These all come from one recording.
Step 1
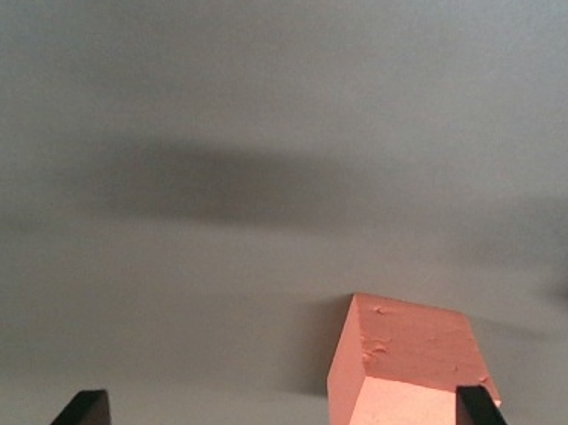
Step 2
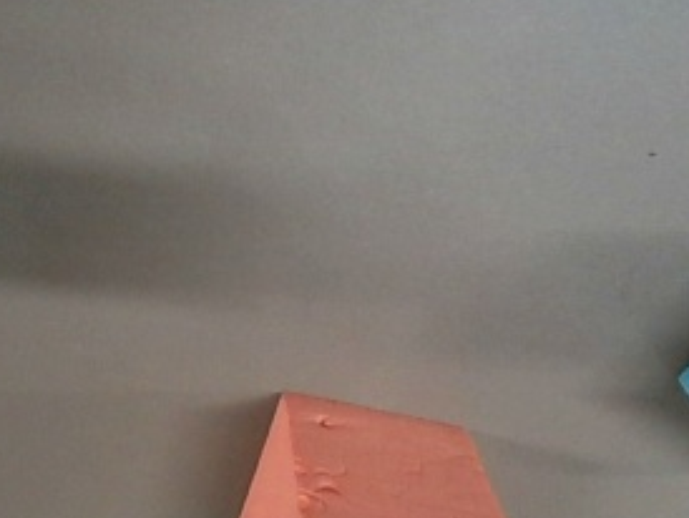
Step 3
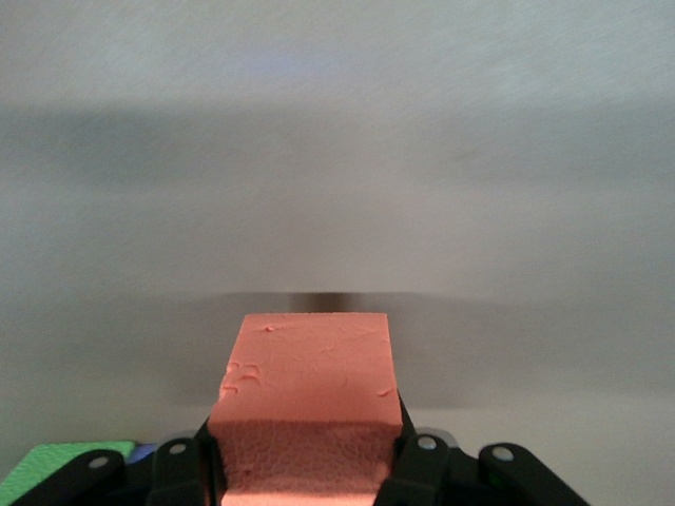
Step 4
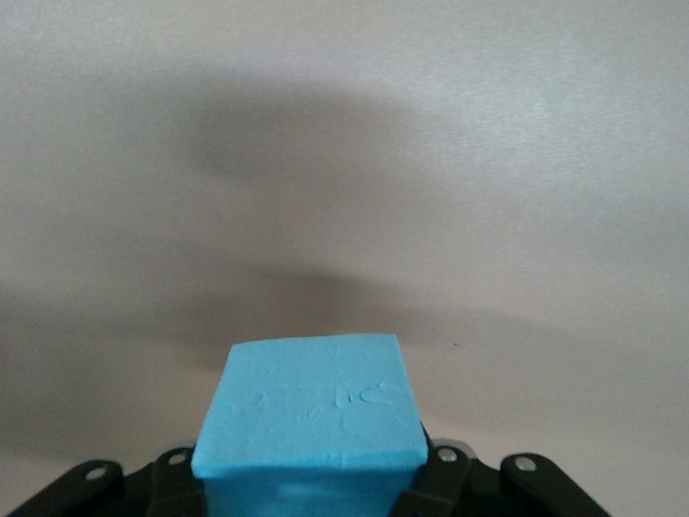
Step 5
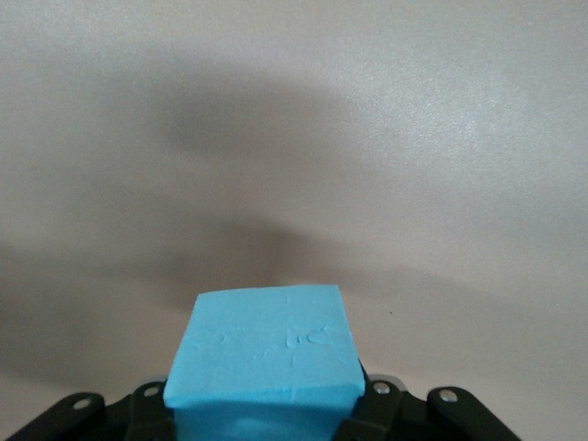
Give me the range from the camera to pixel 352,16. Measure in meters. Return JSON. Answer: {"result_m": 0.187}
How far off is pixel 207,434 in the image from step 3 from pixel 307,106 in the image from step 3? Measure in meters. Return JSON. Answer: {"result_m": 0.128}
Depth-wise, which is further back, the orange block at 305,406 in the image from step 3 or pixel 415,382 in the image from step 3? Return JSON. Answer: {"result": "pixel 415,382 in the image from step 3"}
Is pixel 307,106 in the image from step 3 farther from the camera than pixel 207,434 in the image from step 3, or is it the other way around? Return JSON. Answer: {"result": "pixel 307,106 in the image from step 3"}
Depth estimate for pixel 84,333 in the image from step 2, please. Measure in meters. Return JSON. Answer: {"result_m": 0.276}
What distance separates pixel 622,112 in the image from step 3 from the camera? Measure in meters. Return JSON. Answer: {"result_m": 0.166}
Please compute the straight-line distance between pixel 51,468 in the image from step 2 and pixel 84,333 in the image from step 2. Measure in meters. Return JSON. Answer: {"result_m": 0.051}
